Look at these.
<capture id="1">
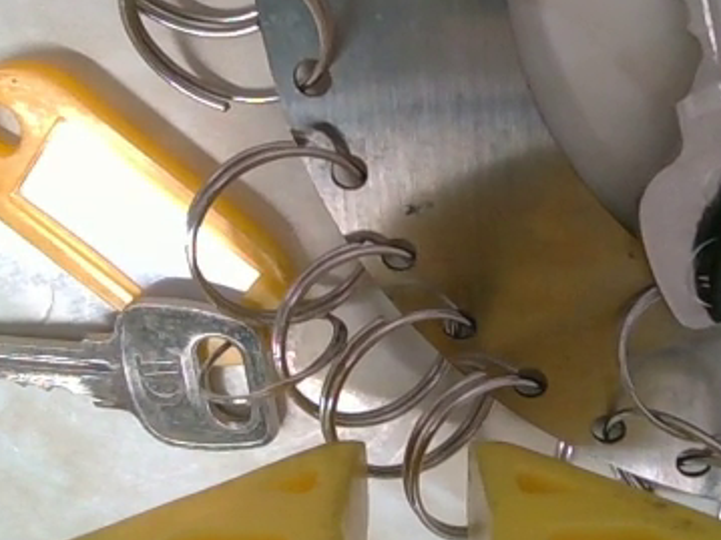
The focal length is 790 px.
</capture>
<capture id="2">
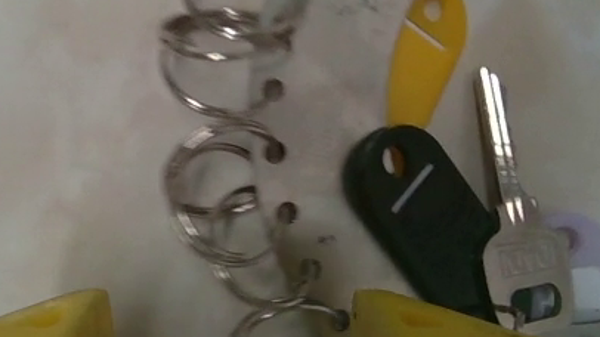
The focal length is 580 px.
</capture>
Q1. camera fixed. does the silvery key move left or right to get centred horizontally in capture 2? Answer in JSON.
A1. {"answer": "left"}

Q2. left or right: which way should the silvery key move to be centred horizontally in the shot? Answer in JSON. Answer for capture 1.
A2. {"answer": "right"}

